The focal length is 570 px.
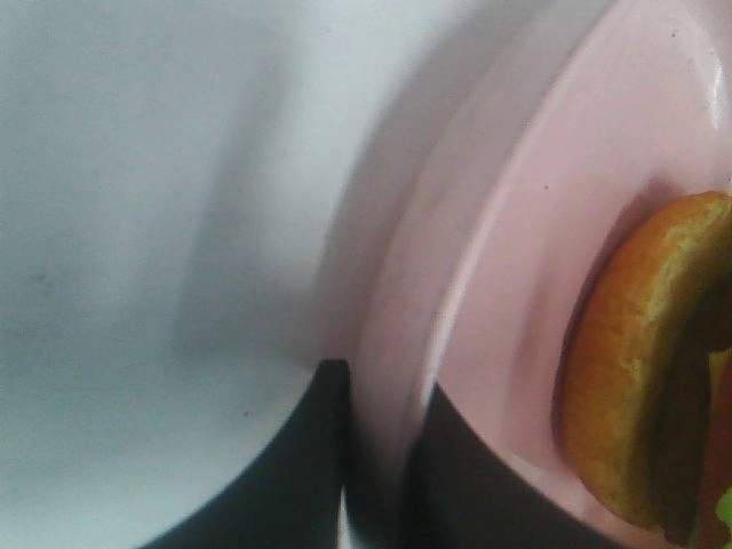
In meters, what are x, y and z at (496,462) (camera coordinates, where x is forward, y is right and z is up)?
(0.081, 0.018, -0.030)

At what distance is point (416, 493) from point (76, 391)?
0.063 m

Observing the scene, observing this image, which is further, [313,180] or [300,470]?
[313,180]

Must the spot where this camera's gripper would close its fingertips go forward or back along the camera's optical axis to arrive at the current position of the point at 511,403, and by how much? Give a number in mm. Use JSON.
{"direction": "forward", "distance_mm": 37}

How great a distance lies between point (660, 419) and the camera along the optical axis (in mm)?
152

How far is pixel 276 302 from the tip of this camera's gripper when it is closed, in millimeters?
29

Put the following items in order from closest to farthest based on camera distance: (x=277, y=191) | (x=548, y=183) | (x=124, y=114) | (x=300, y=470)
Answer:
(x=300, y=470) → (x=124, y=114) → (x=277, y=191) → (x=548, y=183)

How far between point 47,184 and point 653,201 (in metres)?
0.159

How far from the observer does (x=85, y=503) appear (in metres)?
0.107

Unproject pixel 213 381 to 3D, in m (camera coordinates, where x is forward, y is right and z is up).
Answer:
(0.119, -0.032, -0.027)

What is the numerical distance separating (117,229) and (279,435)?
0.152 ft

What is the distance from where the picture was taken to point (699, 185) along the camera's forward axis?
0.185 m

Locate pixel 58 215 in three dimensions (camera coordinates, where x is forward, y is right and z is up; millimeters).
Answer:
(95, -51, 6)

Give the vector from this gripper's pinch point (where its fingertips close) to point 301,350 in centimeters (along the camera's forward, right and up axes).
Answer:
(1.1, -1.5, 0.9)

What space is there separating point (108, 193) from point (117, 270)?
1.4cm

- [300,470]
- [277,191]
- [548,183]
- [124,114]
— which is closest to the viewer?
[300,470]

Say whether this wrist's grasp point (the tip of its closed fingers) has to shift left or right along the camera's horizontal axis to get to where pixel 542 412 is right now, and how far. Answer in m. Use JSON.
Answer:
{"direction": "right", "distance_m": 0.051}

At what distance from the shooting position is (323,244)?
5.08 inches

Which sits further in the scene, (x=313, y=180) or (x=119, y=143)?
(x=313, y=180)

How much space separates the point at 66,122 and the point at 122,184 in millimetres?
13

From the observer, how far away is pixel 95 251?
9.9 cm

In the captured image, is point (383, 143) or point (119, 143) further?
point (383, 143)

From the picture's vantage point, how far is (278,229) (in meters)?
0.121

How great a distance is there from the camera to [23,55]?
3.44 inches

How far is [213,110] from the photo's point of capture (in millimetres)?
107

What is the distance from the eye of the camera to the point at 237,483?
73 millimetres

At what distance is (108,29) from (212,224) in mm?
38
